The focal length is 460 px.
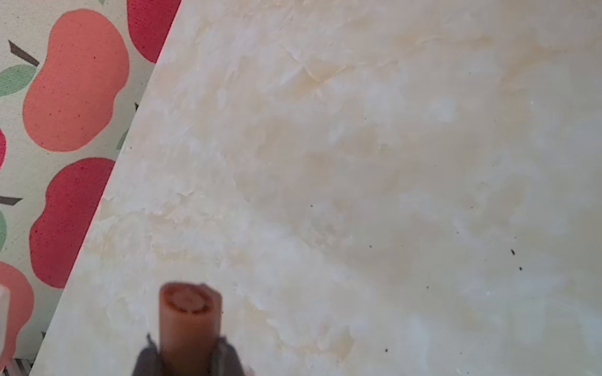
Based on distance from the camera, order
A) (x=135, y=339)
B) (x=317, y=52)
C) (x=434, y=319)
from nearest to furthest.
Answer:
(x=434, y=319), (x=317, y=52), (x=135, y=339)

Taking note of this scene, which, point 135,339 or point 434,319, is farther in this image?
point 135,339

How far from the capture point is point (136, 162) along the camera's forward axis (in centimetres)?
55.3

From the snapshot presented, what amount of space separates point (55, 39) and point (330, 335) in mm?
460

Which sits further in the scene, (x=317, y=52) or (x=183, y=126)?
(x=183, y=126)

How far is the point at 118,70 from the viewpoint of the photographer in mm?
612

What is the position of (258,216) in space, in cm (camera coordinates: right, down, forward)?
(-4.0, 2.2, 42.6)

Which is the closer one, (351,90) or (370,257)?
(370,257)

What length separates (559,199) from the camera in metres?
0.309

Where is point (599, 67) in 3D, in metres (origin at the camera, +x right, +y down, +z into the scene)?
(0.167, -0.069, 0.313)

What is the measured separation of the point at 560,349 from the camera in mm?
296

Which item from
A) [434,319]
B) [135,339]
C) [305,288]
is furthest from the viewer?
[135,339]

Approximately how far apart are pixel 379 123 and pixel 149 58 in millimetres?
407

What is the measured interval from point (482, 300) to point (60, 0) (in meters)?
0.535

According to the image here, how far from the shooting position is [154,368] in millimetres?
85

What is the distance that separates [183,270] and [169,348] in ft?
1.270

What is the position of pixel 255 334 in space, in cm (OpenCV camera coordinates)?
(-4.0, 10.8, 39.9)

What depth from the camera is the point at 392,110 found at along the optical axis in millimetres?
378

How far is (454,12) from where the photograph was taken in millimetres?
368

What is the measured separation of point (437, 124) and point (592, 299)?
124 mm

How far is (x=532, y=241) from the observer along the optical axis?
12.30 inches

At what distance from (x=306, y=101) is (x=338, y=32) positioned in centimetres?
6.5

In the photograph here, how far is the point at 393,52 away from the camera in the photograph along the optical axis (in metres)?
0.389
